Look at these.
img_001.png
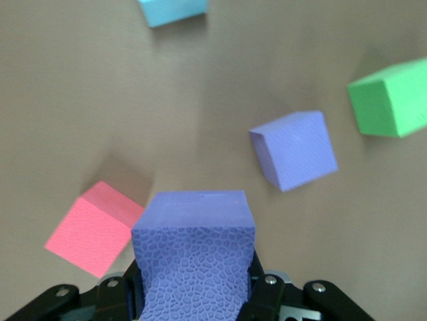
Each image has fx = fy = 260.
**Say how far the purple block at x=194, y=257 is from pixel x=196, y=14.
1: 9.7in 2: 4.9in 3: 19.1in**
1

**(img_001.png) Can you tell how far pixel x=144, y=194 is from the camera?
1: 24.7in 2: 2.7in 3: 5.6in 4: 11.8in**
4

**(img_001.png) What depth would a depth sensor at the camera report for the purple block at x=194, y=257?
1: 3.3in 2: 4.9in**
2

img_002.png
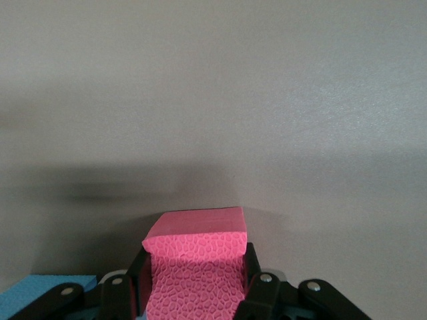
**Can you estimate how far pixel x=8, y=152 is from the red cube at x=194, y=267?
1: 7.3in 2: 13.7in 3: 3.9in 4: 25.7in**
1

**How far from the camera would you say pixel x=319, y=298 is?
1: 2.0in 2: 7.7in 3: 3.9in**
3

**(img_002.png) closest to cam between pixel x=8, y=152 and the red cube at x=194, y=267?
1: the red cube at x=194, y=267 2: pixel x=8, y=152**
1

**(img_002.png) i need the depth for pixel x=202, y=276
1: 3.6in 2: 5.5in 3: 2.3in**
2

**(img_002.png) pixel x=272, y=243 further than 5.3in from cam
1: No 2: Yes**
2

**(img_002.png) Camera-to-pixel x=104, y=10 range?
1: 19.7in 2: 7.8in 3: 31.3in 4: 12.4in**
2

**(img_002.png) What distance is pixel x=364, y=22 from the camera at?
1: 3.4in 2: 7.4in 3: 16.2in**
2

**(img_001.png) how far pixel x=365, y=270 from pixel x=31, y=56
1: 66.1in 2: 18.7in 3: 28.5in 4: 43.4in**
2

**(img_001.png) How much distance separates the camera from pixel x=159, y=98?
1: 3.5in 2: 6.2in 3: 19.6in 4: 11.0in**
4

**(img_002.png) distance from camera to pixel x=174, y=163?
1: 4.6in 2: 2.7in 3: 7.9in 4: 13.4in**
3

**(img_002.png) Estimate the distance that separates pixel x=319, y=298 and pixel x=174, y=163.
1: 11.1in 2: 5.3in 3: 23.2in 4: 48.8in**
2

